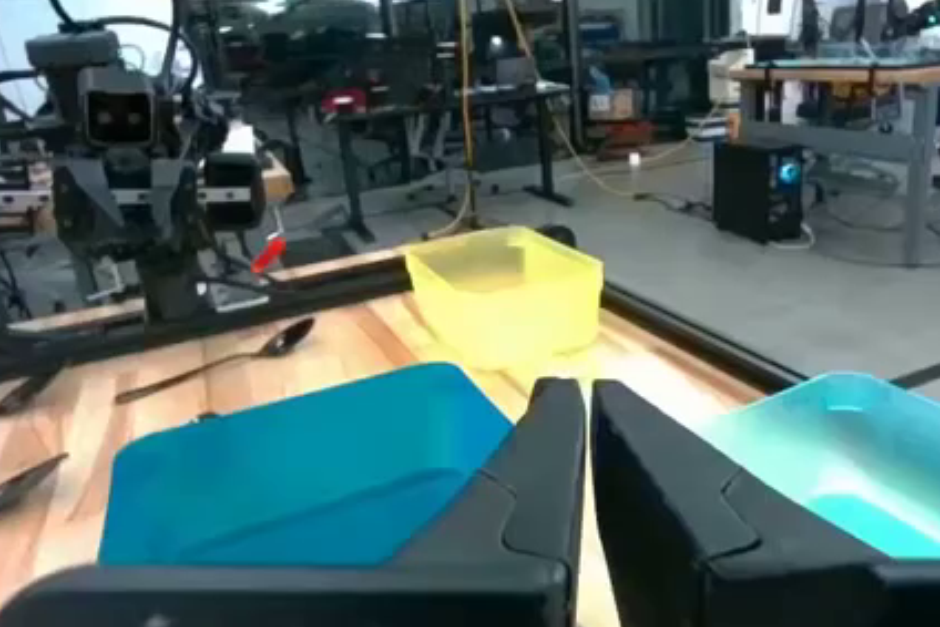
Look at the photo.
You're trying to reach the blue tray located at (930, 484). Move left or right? right
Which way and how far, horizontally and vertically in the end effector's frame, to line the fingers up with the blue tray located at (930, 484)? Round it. 18cm right, then 15cm down
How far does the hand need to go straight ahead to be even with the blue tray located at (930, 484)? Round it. roughly 20cm
